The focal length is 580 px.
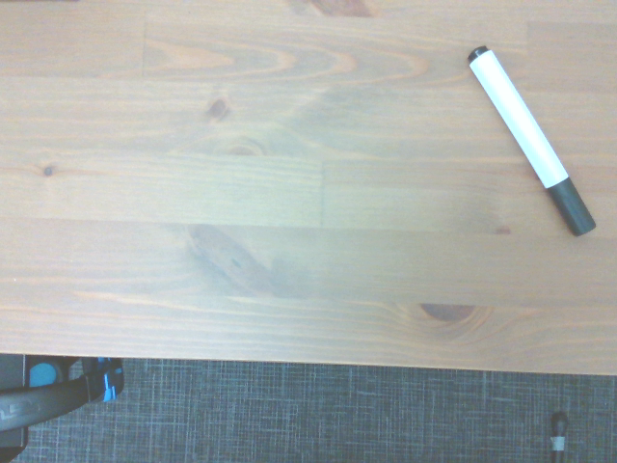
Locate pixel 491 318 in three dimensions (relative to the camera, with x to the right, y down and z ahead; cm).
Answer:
(11.3, 5.3, 36.4)

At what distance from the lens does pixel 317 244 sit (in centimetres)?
36.7

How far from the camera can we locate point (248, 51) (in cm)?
37.2

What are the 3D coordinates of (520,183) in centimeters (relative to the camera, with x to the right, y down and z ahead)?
(13.2, -3.1, 36.6)

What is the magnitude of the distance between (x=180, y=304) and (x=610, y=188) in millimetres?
277

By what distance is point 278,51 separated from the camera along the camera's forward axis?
14.64 inches

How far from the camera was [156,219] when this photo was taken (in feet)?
1.213

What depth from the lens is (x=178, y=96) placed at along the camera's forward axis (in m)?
0.373

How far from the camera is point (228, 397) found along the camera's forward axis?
104.1 centimetres

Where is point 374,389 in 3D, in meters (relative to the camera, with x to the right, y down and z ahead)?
(0.118, 0.277, 1.038)

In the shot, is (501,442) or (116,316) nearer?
(116,316)

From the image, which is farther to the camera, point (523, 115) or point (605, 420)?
point (605, 420)

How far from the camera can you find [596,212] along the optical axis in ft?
1.199

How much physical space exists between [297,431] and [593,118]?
0.814 metres

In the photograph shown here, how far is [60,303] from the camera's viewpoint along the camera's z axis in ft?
1.205

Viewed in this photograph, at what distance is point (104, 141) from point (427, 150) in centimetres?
20.4

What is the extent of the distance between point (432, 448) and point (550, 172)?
79.4 cm

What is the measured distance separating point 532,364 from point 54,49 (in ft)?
1.175

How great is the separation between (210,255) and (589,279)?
0.774 feet

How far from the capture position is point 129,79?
0.373 metres
